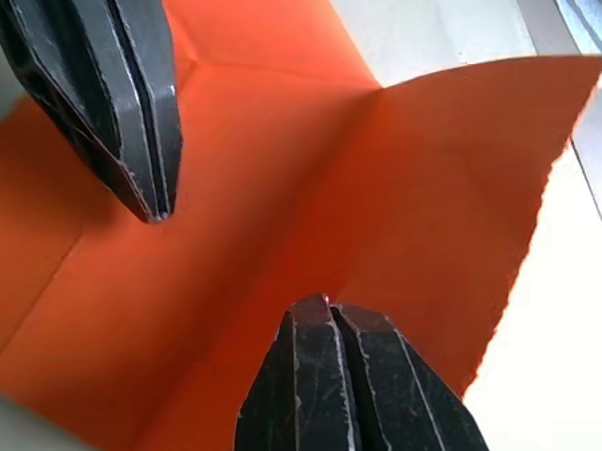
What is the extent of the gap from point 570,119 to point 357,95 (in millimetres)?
82

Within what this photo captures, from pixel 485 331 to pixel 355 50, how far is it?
0.126m

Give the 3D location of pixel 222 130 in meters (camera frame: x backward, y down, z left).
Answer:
(-0.153, -0.028, 0.023)

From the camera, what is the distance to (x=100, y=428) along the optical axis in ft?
0.386

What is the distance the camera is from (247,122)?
0.159 metres

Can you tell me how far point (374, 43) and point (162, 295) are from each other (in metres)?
0.123

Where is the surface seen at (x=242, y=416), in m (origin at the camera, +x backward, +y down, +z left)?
(-0.065, 0.024, 0.007)

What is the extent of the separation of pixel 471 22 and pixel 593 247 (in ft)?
0.369

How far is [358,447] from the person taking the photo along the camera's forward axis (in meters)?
0.060

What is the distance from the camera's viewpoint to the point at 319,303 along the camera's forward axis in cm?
8.9

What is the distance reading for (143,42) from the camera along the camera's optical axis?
0.372 ft

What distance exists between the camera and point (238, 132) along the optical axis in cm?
15.6

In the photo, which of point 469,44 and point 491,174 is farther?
point 469,44

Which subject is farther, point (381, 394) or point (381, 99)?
point (381, 99)

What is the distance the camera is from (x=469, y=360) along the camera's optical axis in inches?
3.55

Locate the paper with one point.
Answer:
[405,188]

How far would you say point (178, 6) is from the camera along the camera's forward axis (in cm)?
15.4

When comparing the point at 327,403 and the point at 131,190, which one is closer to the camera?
the point at 327,403
